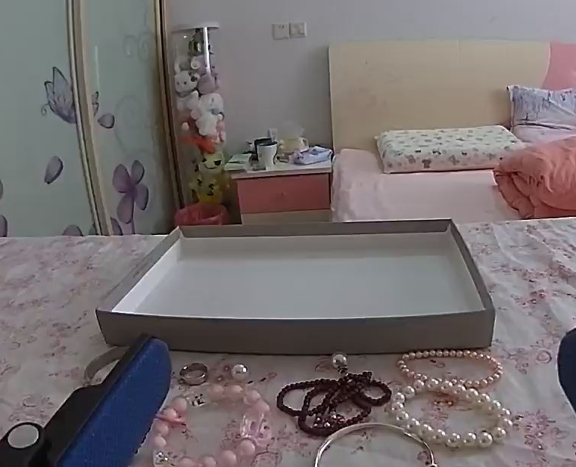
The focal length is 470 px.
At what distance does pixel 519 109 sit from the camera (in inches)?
81.85

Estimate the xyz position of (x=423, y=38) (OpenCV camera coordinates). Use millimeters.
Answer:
(680, -1013, 2193)

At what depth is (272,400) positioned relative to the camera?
0.312 m

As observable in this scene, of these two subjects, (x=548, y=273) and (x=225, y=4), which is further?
(x=225, y=4)

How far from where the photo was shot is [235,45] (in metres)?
2.312

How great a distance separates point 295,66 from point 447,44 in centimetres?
79.8

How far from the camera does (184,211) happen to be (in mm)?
2300

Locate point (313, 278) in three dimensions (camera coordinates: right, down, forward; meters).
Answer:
(0.026, 0.046, 0.477)

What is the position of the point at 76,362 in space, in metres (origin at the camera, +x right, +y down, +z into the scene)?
(-0.186, 0.112, 0.366)

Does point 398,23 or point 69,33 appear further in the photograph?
point 398,23

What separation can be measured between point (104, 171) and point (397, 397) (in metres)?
1.739

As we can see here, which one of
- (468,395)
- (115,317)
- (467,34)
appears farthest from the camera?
(467,34)

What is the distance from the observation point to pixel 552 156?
1232mm

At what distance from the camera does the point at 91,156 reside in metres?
1.678

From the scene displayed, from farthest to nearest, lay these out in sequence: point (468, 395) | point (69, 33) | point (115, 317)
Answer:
1. point (69, 33)
2. point (115, 317)
3. point (468, 395)

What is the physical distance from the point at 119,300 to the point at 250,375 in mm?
157

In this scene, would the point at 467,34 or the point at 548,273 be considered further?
the point at 467,34

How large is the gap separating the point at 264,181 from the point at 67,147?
94.4 centimetres

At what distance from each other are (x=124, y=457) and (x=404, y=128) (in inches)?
92.80

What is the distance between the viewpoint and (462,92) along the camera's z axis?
2.191 metres

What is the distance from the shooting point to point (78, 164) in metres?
1.617

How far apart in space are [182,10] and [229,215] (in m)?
1.138

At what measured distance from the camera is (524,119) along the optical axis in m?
2.079
